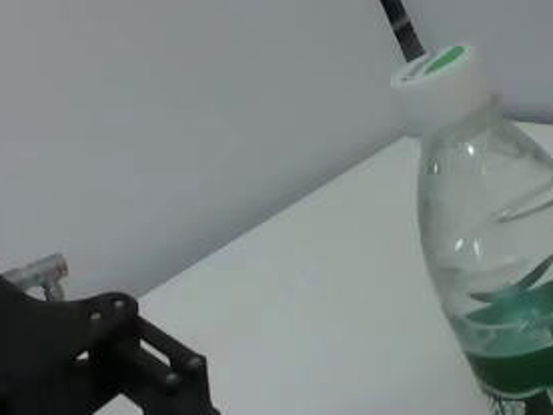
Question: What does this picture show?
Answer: It shows a black gripper part and a plastic bottle with a green label on a white surface beside a pale wall.

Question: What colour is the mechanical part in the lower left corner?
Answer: Black

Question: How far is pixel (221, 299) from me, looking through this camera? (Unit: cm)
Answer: 83.3 cm

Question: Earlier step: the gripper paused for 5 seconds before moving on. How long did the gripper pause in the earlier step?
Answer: 5 seconds

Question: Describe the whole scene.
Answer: A clear plastic bottle with a white cap stands on a plain white surface at the right, in front of a pale grey wall. Part of a black mechanical gripper reaches in from the lower left. A dark strip or cable is visible behind the bottle's cap.

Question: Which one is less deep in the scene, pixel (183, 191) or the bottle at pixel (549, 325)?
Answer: the bottle at pixel (549, 325)

